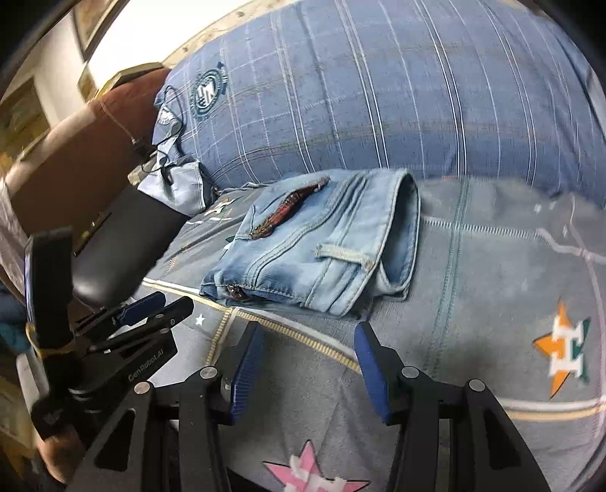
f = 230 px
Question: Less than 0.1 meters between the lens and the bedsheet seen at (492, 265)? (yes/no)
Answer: No.

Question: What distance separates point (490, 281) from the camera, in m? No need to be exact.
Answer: 0.18 meters.

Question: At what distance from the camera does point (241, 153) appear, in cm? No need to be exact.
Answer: 50 centimeters.

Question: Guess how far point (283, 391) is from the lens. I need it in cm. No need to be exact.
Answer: 20 centimeters.

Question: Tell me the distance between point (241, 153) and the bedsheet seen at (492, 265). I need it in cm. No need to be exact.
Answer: 54 centimeters.

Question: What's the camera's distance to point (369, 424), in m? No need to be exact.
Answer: 0.15 meters.

